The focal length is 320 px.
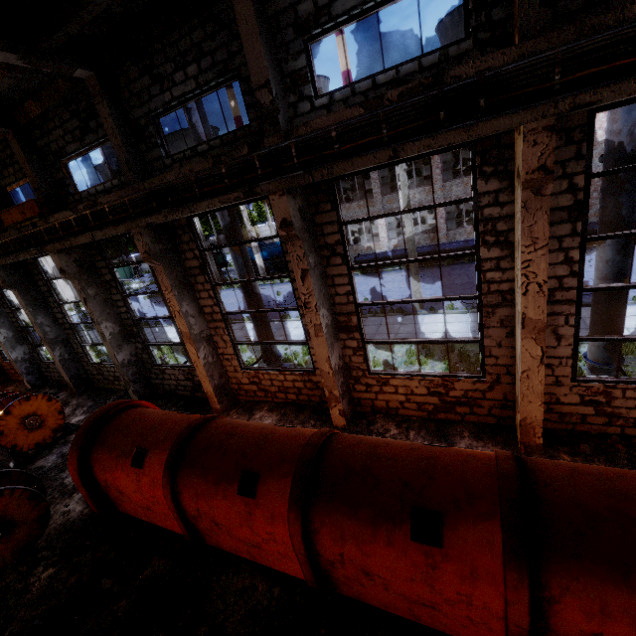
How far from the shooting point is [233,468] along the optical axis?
19.2 ft

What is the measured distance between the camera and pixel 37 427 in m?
11.3

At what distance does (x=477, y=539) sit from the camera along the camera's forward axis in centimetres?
397

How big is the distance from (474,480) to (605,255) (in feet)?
18.2

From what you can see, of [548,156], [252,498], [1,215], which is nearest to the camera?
[548,156]

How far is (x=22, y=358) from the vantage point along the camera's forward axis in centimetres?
1659

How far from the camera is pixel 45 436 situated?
11.5 meters

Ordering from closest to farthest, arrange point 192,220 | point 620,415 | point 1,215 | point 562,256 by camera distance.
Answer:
point 562,256, point 620,415, point 192,220, point 1,215

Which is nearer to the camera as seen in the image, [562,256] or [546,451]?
[562,256]

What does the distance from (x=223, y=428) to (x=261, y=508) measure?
193 cm

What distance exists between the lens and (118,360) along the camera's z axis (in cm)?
1224

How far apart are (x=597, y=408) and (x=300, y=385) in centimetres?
728

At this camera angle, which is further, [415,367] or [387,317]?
[387,317]

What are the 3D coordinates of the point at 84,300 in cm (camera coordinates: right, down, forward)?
(-836, -62, 1141)

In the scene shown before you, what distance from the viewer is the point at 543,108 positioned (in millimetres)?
4484

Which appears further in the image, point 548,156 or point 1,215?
point 1,215

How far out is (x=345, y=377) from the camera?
893 centimetres

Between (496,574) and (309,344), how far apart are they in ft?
20.7

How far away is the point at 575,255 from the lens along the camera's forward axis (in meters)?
5.85

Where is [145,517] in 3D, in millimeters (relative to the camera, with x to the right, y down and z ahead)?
(-4039, 4667, 7449)

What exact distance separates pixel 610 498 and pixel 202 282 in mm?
9868

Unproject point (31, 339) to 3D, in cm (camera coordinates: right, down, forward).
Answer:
(-1486, 111, 1648)

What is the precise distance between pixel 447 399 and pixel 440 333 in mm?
6154
